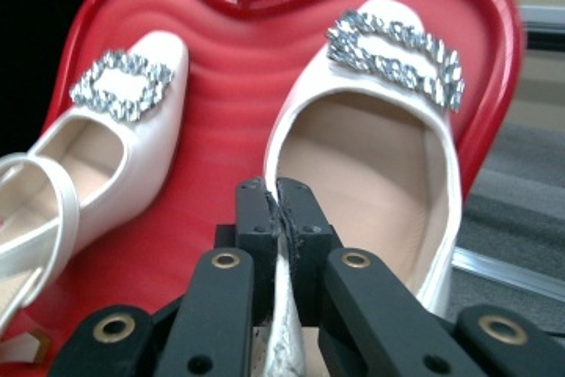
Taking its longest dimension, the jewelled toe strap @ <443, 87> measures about 5.7 centimeters.
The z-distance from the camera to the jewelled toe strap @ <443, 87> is 13.5 centimeters.
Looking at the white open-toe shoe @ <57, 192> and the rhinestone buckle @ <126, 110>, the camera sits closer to the white open-toe shoe.
